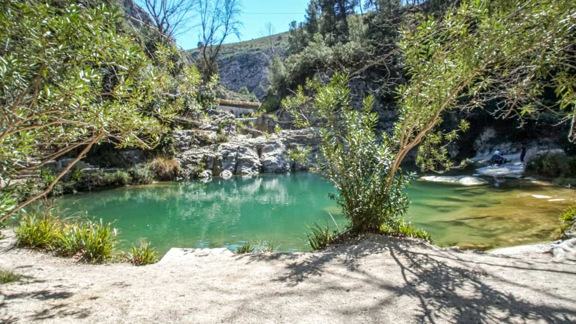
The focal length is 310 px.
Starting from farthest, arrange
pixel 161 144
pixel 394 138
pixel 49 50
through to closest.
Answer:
1. pixel 161 144
2. pixel 394 138
3. pixel 49 50

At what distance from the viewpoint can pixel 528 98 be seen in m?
3.94

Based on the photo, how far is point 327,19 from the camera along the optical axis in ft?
100

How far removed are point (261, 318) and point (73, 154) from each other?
1621 centimetres

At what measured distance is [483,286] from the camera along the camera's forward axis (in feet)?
8.55

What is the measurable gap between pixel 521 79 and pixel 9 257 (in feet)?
22.8

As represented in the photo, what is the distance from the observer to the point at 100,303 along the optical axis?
2473 mm

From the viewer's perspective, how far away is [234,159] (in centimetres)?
1828

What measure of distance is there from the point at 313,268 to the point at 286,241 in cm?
306

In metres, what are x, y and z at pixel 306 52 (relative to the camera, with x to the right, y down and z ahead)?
(1.43, -8.42, 23.70)

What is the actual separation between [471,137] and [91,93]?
22443mm

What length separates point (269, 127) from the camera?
23359mm

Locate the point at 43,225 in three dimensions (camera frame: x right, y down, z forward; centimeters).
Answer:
(-360, 93, 454)

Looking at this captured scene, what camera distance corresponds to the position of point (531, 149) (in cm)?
1641

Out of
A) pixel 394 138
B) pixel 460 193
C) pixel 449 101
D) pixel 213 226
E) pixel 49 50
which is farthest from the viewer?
pixel 460 193

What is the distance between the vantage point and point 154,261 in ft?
14.3

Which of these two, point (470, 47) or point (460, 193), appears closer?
point (470, 47)

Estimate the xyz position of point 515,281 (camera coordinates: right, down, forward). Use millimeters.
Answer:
(1973, 1036, 2682)

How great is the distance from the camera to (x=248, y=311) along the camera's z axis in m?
2.29

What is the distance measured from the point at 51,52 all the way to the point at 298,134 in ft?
60.8

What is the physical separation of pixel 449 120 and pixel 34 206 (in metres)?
22.0

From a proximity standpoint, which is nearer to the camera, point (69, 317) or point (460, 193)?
point (69, 317)

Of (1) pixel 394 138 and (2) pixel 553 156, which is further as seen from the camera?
(2) pixel 553 156
